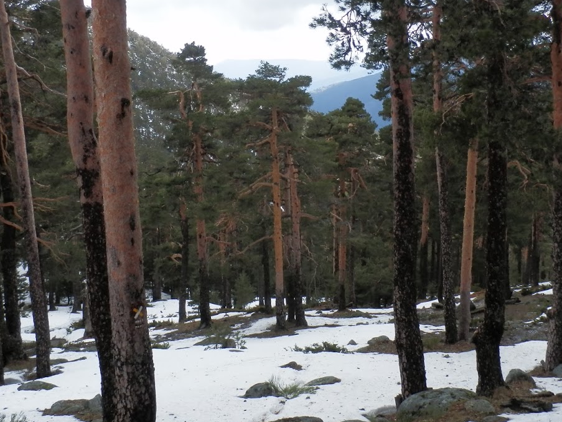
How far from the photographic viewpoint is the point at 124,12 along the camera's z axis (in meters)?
6.08

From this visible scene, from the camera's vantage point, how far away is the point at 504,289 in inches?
325

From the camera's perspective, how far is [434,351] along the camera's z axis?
1479 centimetres

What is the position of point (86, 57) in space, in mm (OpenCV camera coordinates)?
(-2579, -2042, 7137)

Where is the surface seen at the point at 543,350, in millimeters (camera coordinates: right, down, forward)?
(6764, 3556, 14166)

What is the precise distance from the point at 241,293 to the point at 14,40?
2837 centimetres

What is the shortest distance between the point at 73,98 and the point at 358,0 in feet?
13.9

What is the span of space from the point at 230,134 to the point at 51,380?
12187 mm

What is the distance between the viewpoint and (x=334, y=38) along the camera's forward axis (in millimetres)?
8126

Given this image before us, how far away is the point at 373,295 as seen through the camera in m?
37.7

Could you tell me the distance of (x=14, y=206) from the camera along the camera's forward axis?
15792mm

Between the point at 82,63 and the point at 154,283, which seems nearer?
the point at 82,63

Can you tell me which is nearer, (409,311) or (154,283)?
(409,311)

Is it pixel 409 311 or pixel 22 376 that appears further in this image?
pixel 22 376

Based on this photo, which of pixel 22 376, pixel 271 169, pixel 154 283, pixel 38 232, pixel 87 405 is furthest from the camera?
pixel 154 283

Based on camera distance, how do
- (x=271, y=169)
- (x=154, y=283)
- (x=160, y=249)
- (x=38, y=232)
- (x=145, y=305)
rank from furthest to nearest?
(x=154, y=283) > (x=160, y=249) > (x=271, y=169) > (x=38, y=232) > (x=145, y=305)

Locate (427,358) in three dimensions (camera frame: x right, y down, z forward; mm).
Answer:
(3662, 3663, 13788)

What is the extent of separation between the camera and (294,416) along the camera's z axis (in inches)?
320

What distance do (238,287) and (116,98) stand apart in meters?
35.4

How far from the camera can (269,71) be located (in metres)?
22.0

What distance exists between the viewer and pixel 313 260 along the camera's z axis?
3011 cm

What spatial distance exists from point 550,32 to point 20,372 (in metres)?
15.0

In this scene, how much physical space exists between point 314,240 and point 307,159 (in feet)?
47.4
